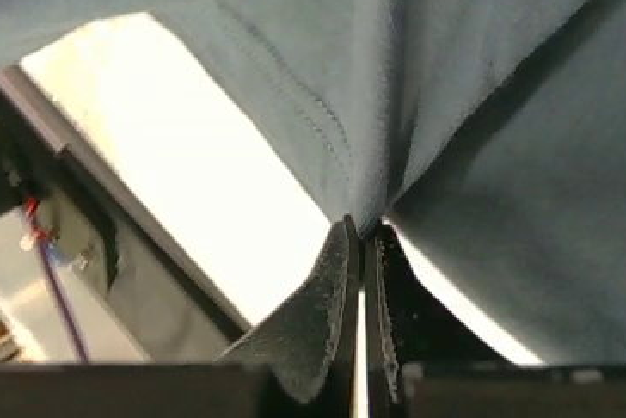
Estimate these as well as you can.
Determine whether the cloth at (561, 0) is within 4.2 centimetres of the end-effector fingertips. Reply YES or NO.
NO.
